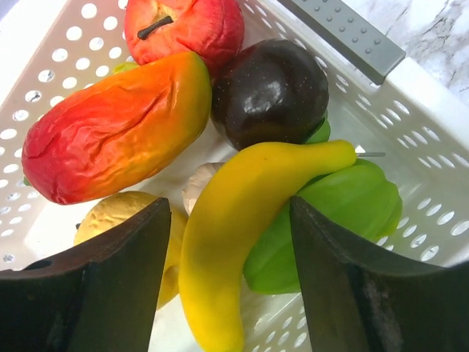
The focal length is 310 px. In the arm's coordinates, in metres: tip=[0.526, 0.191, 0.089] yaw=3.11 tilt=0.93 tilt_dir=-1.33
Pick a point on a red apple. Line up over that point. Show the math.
Red apple: at (180, 10)
Spot straight below the gripper: (228, 205)
Error right in the image ~ -0.027 m
Error up in the image ~ 0.100 m
Image right, in the arm's axes = (cos(yaw), sin(yaw)) = (cos(3.11), sin(3.11)) = (-1.000, 0.032)
Image up, in the arm's axes = (-sin(yaw), cos(yaw)) = (-0.032, -1.000)
Move = error right * image right + error up * image up = -0.027 * (-1.000, 0.032) + 0.100 * (-0.032, -1.000) = (0.024, -0.101) m
Goal = tip + move = (0.526, 0.191) + (0.024, -0.101) = (0.550, 0.090) m
Distance to move = sqrt(0.024**2 + (-0.101)**2) = 0.104 m
Lined up before moving (within 0.02 m)? 0.104 >= 0.02, so no
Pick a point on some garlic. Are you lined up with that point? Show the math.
Garlic: at (192, 190)
Spot straight below the gripper: (228, 205)
Error right in the image ~ -0.031 m
Error up in the image ~ 0.006 m
Image right, in the arm's axes = (cos(yaw), sin(yaw)) = (cos(3.11), sin(3.11)) = (-1.000, 0.032)
Image up, in the arm's axes = (-sin(yaw), cos(yaw)) = (-0.032, -1.000)
Move = error right * image right + error up * image up = -0.031 * (-1.000, 0.032) + 0.006 * (-0.032, -1.000) = (0.031, -0.007) m
Goal = tip + move = (0.526, 0.191) + (0.031, -0.007) = (0.557, 0.184) m
Distance to move = sqrt(0.031**2 + (-0.007)**2) = 0.032 m
Lined up (within 0.02 m)? 0.032 >= 0.02, so no
